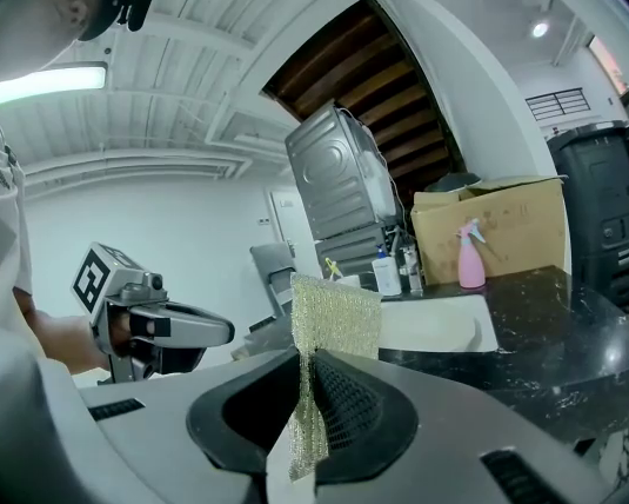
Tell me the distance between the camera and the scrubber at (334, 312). 12 cm
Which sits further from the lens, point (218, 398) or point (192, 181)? Point (192, 181)
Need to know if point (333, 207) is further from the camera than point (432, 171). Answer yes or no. No
